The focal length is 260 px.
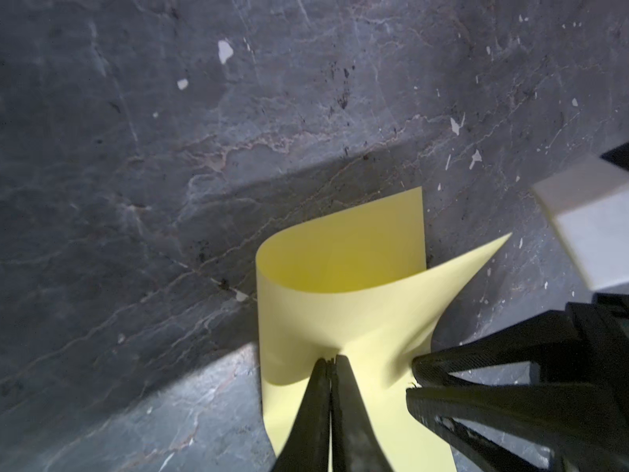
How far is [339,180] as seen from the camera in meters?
0.109

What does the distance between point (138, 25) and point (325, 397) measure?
110 millimetres

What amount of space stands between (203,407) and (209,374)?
0.013 m

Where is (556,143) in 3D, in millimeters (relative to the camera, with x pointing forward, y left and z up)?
(173, -171, 61)

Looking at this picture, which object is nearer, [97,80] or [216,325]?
[97,80]

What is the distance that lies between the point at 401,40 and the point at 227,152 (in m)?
0.085

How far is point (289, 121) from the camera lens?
96mm

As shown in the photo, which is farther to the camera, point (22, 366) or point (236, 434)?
point (236, 434)

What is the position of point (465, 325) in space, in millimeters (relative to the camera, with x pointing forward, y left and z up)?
(169, -99, -54)

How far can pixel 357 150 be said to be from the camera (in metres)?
0.110

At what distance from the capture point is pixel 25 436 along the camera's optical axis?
0.281ft

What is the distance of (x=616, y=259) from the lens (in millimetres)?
68

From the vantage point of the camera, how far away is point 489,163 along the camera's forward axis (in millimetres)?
147

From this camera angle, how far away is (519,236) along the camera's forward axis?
0.176m

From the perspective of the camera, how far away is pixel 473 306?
168 mm

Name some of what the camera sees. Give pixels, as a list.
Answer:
- sheet (343, 312)

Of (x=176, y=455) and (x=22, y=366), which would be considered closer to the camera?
(x=22, y=366)

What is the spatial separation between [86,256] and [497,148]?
0.194 m
